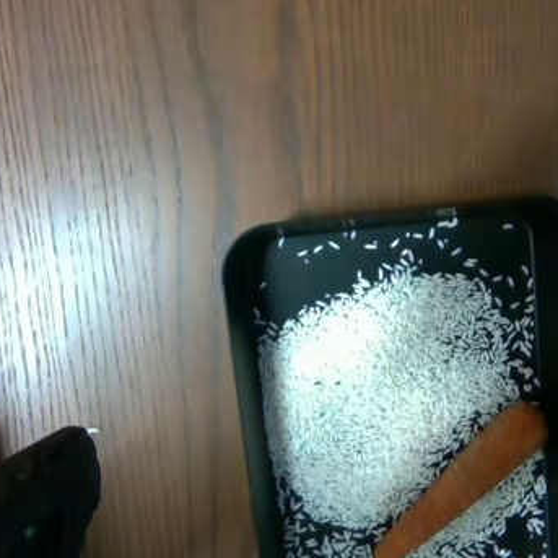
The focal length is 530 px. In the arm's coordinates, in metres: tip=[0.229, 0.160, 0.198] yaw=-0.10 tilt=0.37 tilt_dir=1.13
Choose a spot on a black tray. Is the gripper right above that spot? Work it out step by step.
Black tray: pixel (540, 243)
Spot straight below the gripper: (294, 287)
Error right in the image ≈ 0.142 m
Error up in the image ≈ 0.027 m
Image right, in the arm's axes = (cos(yaw), sin(yaw)) = (cos(-0.10), sin(-0.10)) = (0.995, -0.100)
Image up, in the arm's axes = (-sin(yaw), cos(yaw)) = (0.100, 0.995)
Move = error right × image right + error up × image up = 0.142 × (0.995, -0.100) + 0.027 × (0.100, 0.995) = (0.144, 0.013) m
Target = tip + move = (0.229, 0.160) + (0.144, 0.013) = (0.373, 0.173) m
Length of the move = √(0.144² + 0.013²) = 0.145 m
Lined up (within 0.02 m)? 0.145 ≥ 0.02, so no
